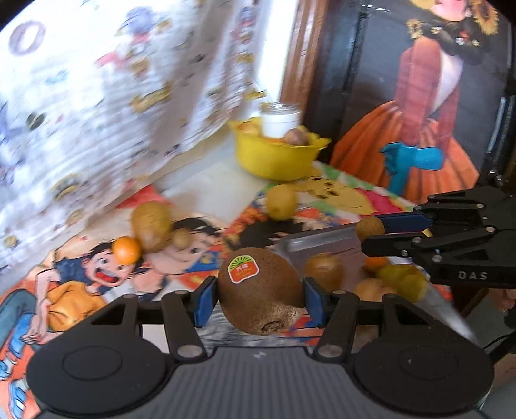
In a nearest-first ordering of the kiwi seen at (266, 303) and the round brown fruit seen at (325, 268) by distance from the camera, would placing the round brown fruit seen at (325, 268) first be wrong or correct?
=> wrong
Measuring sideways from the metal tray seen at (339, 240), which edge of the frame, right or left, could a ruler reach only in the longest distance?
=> left
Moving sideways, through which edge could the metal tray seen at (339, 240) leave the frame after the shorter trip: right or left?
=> right
